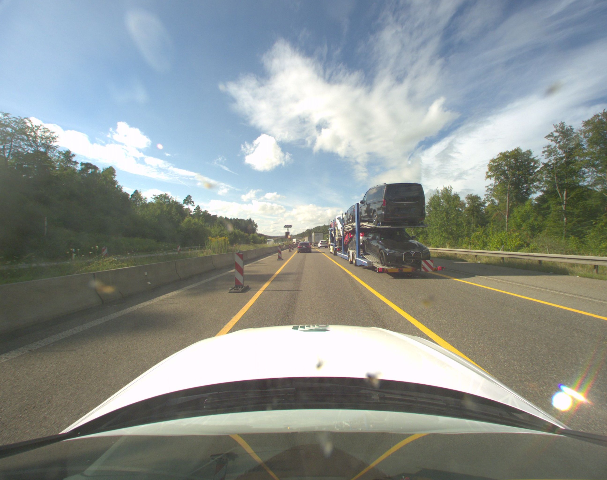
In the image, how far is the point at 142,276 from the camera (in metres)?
7.51

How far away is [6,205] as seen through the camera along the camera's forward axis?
21389 mm

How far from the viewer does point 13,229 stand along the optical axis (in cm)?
2122

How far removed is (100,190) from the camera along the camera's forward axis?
49785mm

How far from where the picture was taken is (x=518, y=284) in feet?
23.1

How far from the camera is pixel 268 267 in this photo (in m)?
13.5

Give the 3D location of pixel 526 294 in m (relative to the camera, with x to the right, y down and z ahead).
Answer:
(5.73, 1.44, 5.94)

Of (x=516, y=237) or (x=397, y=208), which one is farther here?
(x=516, y=237)

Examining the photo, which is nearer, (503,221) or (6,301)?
(6,301)

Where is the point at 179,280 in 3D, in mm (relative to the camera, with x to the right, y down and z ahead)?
(-5222, 1666, 9261)

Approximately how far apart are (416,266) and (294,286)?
492cm

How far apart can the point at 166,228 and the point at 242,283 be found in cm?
7669

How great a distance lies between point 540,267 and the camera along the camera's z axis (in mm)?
9755

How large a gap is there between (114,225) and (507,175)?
89840 millimetres

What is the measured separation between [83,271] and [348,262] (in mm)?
12861

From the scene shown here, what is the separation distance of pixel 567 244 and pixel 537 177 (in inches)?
1903

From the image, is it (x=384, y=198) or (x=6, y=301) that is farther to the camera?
(x=384, y=198)

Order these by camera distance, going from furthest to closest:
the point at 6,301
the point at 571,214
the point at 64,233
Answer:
the point at 571,214, the point at 64,233, the point at 6,301

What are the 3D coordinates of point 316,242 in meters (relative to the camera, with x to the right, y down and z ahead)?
(2.41, 1.20, 64.74)

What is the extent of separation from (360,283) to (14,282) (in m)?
8.45

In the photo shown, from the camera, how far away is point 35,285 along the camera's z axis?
4600 mm

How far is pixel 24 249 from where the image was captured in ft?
72.0

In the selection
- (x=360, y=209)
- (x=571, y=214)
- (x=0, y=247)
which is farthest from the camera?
(x=571, y=214)
